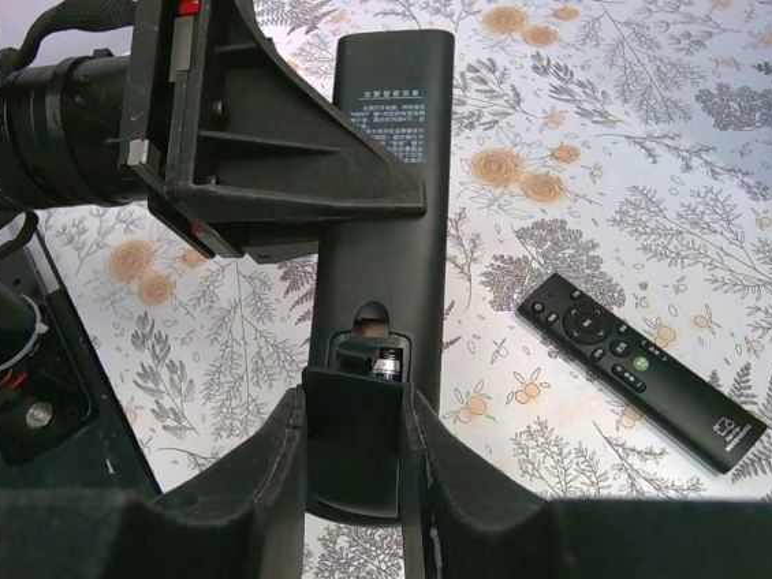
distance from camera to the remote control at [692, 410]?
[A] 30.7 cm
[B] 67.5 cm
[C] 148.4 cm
[A]
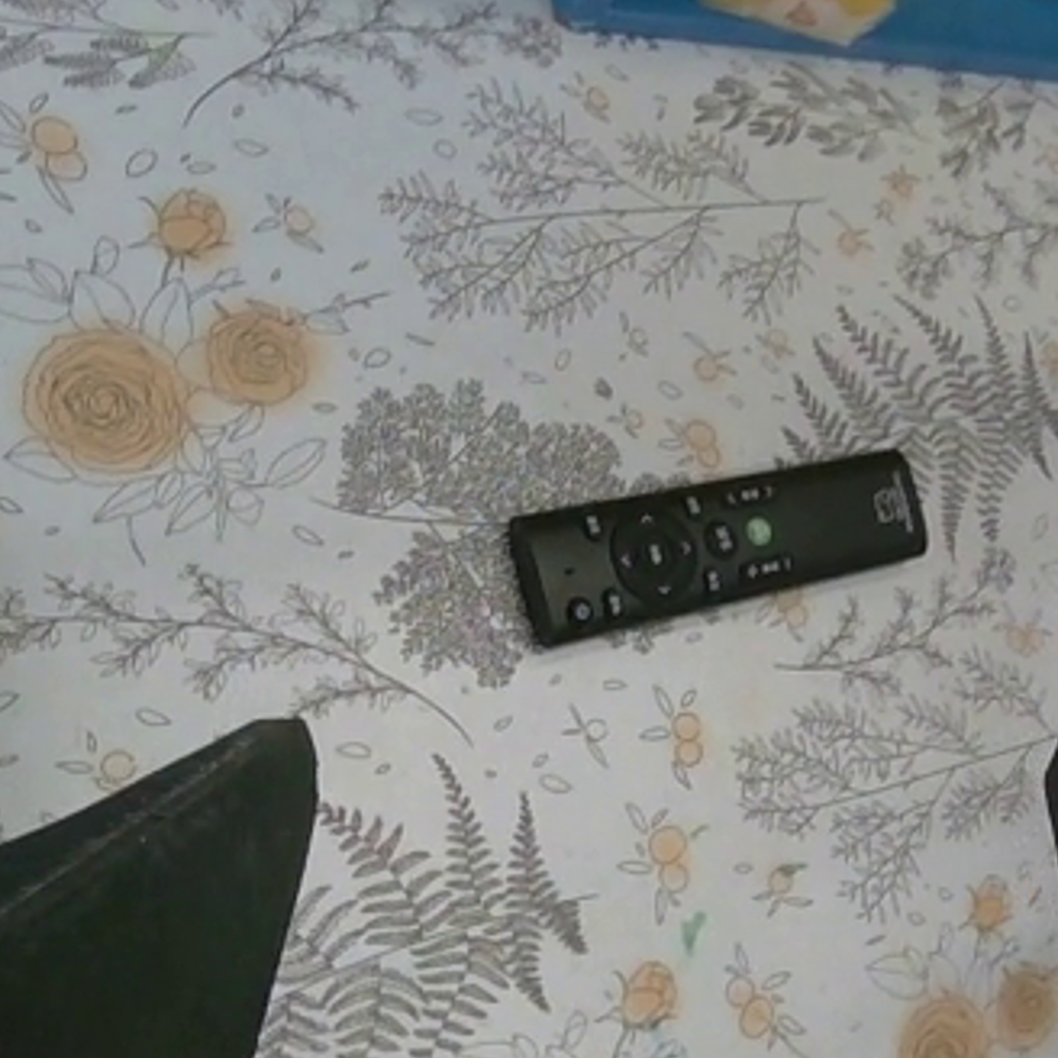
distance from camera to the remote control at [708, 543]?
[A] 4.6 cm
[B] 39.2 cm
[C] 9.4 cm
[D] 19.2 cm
[B]
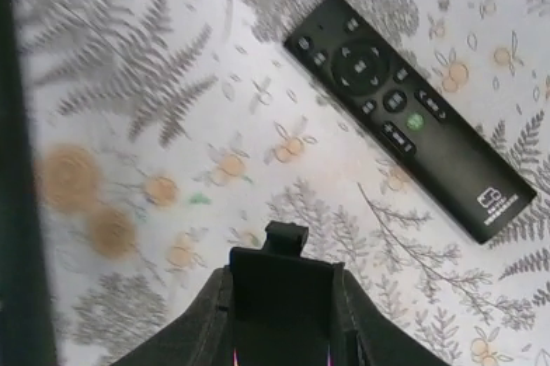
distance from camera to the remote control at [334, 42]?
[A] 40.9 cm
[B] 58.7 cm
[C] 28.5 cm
[C]
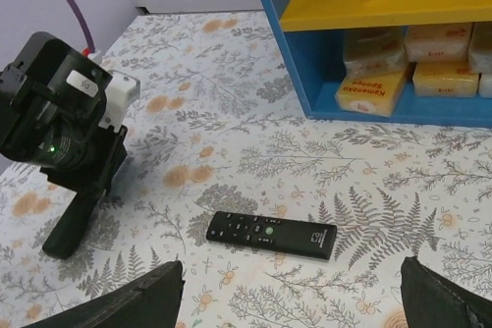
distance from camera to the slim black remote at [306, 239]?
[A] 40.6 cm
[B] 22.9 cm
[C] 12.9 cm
[A]
